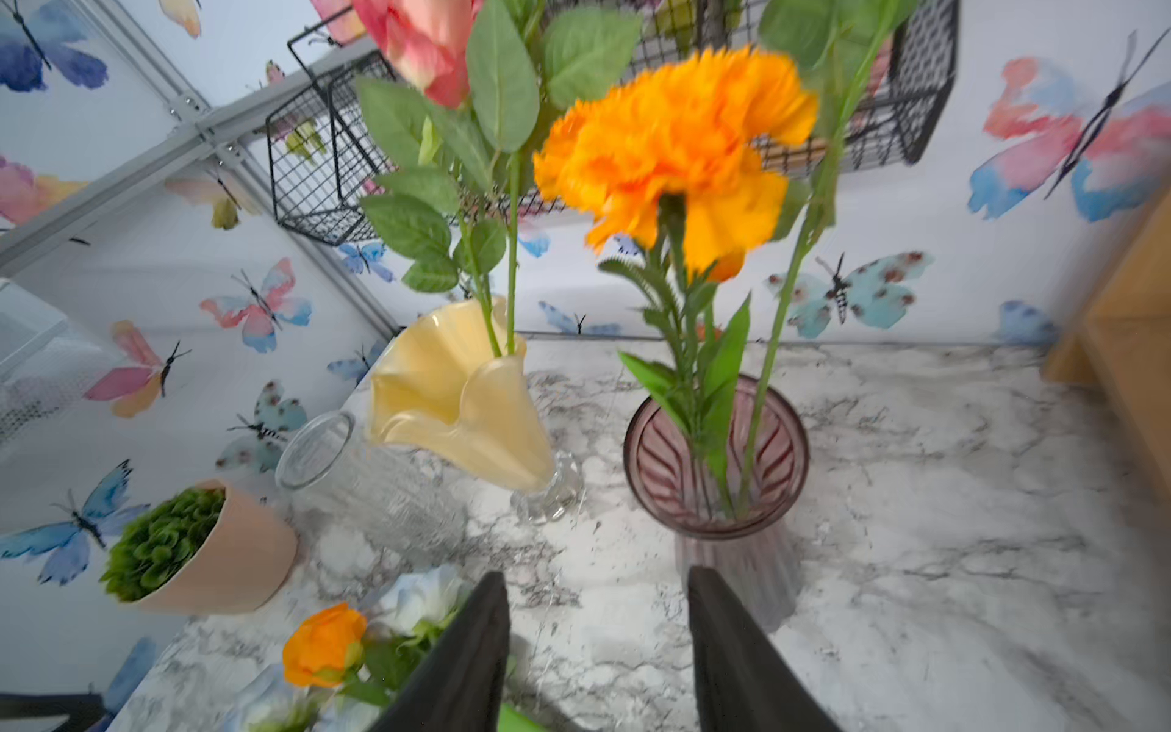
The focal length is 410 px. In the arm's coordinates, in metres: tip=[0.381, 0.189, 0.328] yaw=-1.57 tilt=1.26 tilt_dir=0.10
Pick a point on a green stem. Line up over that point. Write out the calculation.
Green stem: at (514, 161)
Where the gripper would land: below the picture
Error right in the picture: about -0.035 m
Error up in the picture: about 0.197 m
Picture right, in the arm's axes = (cos(yaw), sin(yaw)) = (cos(-1.57), sin(-1.57)) = (0.001, -1.000)
Picture up, in the arm's axes = (-sin(yaw), cos(yaw)) = (1.000, 0.001)
Move = error right * picture right + error up * picture up = -0.035 * (0.001, -1.000) + 0.197 * (1.000, 0.001) = (0.197, 0.035) m
New position = tip + move = (0.381, 0.189) + (0.197, 0.035) = (0.578, 0.224) m
Length of the move = sqrt(0.197^2 + 0.035^2) = 0.200 m
Lined up before moving (within 0.02 m)? 0.200 >= 0.02, so no
